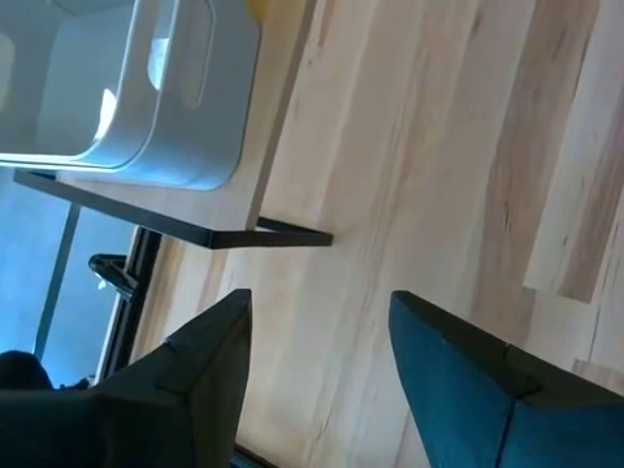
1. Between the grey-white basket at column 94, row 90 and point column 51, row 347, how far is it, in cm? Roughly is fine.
194 centimetres
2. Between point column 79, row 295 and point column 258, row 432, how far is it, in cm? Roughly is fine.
171 centimetres
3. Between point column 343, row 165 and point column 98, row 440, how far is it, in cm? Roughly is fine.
38 centimetres
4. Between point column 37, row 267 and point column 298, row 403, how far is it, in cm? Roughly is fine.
204 centimetres
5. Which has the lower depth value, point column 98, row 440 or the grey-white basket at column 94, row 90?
point column 98, row 440
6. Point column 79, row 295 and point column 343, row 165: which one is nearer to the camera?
point column 343, row 165
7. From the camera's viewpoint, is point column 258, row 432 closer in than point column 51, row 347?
yes
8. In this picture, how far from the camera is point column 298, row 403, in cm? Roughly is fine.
39 centimetres
